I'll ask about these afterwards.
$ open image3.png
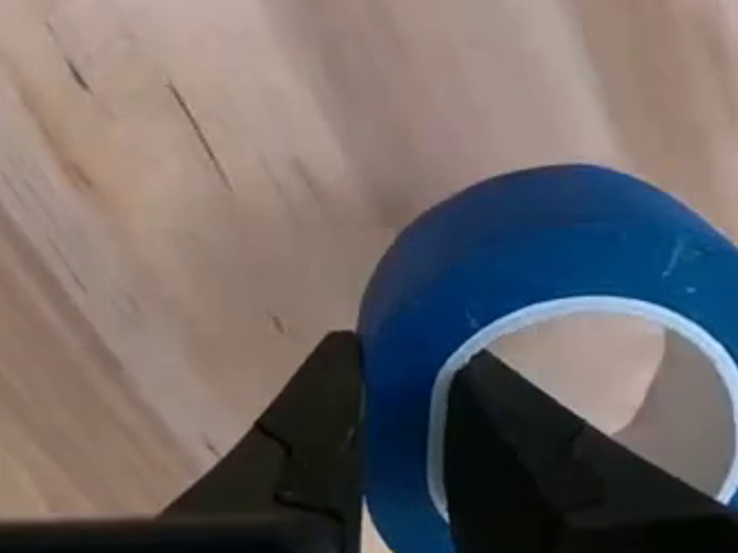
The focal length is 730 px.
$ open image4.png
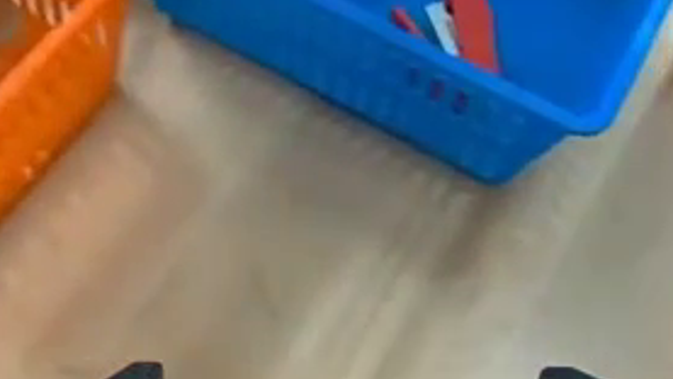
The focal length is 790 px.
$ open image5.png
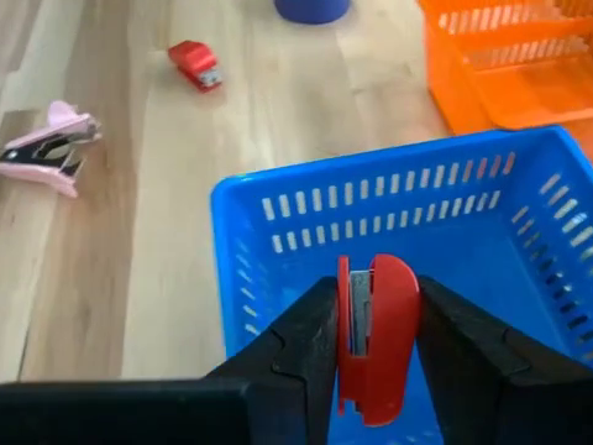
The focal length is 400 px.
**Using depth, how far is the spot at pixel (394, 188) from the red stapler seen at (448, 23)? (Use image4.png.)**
Roughly 0.055 metres.

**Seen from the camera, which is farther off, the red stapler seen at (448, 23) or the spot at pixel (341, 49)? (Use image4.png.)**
the red stapler seen at (448, 23)

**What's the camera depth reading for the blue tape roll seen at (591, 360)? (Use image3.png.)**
I'd say 0.153 metres.

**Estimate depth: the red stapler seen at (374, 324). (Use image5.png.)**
That's 0.091 metres.

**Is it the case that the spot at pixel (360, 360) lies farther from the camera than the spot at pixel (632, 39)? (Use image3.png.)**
no

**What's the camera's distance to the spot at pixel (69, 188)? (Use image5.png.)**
About 0.227 metres.

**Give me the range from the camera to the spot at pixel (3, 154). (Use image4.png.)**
The camera is 0.206 metres from the spot at pixel (3, 154).

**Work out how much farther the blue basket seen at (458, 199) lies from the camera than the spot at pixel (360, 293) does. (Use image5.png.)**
0.094 metres behind.

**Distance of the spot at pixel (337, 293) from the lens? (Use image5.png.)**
I'd say 0.095 metres.

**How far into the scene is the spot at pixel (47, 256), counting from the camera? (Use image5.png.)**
Around 0.217 metres.

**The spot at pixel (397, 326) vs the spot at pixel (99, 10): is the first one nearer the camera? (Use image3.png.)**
yes

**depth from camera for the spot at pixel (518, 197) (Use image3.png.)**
Somewhere near 0.092 metres.

